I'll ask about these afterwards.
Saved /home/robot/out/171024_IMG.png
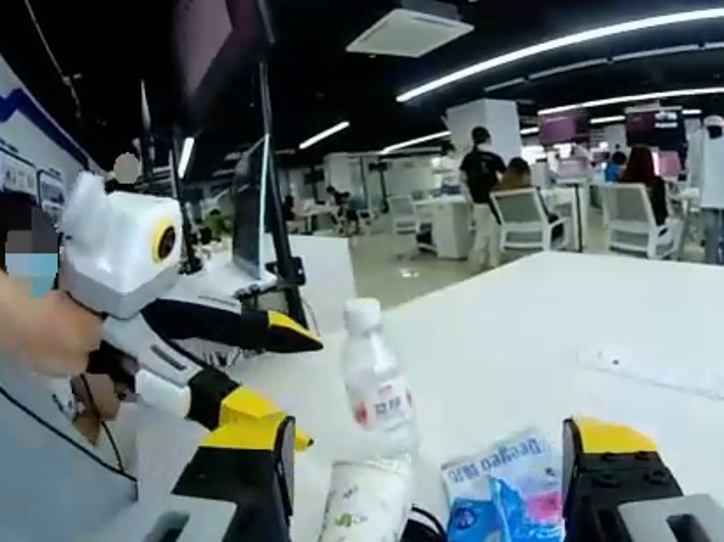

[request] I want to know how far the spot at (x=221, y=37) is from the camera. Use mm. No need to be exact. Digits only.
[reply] 521
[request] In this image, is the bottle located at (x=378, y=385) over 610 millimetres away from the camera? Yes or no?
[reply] no
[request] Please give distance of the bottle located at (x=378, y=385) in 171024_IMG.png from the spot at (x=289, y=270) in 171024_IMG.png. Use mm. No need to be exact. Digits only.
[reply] 505
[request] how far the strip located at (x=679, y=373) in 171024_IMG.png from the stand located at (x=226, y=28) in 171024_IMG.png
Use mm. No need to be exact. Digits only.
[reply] 853
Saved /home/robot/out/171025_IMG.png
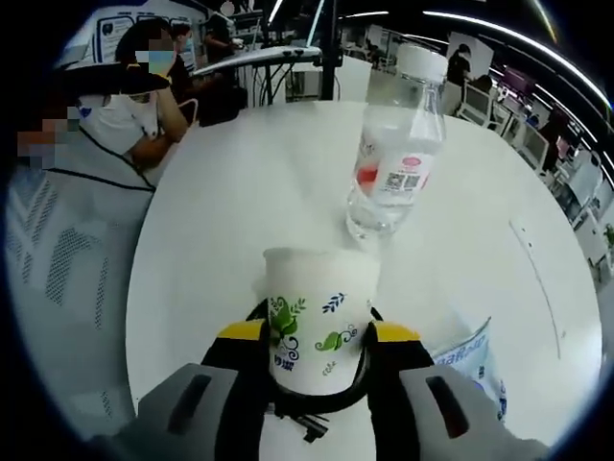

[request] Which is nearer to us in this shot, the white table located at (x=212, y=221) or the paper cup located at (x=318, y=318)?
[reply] paper cup
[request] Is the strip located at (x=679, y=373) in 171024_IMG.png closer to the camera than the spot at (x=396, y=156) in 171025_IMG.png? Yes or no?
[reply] no
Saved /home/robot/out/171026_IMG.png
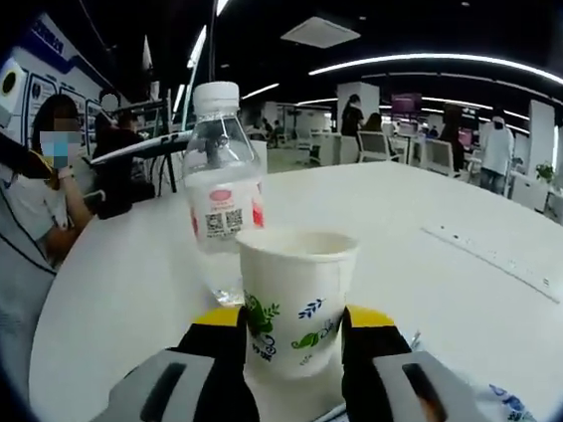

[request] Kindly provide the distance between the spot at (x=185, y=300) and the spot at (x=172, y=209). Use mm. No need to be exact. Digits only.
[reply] 274
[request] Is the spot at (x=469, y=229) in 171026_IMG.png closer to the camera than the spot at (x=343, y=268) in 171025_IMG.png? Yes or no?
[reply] no
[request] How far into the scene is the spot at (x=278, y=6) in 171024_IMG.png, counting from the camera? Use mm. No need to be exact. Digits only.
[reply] 2470
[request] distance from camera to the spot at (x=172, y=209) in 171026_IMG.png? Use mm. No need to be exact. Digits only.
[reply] 396
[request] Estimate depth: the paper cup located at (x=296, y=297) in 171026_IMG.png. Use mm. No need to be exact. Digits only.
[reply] 88
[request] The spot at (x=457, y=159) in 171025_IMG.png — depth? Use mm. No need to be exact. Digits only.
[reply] 326
